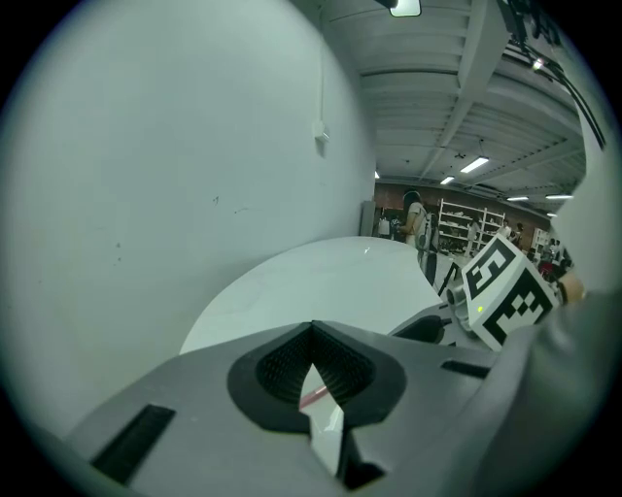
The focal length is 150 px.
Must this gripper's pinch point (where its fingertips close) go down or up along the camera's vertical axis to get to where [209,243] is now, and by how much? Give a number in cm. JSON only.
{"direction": "up", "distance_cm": 7.1}

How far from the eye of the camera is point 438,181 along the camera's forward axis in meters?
3.738

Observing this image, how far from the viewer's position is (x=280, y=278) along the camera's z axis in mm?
404

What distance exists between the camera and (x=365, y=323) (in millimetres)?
252

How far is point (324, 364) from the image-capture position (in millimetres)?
81

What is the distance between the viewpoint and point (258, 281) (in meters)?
0.377

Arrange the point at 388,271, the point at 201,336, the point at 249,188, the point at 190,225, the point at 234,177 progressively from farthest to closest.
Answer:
the point at 388,271, the point at 249,188, the point at 234,177, the point at 190,225, the point at 201,336

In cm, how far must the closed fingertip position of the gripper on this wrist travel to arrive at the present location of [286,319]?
17.5

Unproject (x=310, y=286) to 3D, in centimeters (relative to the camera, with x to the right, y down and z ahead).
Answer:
(0.4, 9.5, 37.1)

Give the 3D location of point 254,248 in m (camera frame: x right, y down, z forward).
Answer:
(-0.185, -0.007, 0.478)

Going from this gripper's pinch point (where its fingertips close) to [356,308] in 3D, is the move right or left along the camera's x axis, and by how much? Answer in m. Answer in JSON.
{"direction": "right", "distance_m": 0.094}

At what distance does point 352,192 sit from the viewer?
1234 mm

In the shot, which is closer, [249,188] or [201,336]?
[201,336]

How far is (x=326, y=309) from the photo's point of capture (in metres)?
0.292

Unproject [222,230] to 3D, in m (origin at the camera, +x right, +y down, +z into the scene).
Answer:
(-0.239, -0.054, 0.369)

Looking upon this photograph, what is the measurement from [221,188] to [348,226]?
1.124 m

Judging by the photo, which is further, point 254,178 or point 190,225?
point 254,178

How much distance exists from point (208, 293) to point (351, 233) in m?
1.305

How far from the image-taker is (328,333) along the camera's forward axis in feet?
0.266

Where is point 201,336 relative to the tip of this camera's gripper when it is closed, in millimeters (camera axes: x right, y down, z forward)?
(-189, 93, 84)

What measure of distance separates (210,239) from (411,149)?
425.7cm

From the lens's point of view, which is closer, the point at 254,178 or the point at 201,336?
the point at 201,336

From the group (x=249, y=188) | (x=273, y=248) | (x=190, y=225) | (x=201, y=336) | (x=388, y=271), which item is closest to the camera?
(x=201, y=336)

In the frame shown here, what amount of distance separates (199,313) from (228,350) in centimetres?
40.4

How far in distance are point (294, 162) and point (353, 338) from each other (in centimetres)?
64.2

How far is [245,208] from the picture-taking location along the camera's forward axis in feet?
1.376

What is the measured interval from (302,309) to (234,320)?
13.4 centimetres
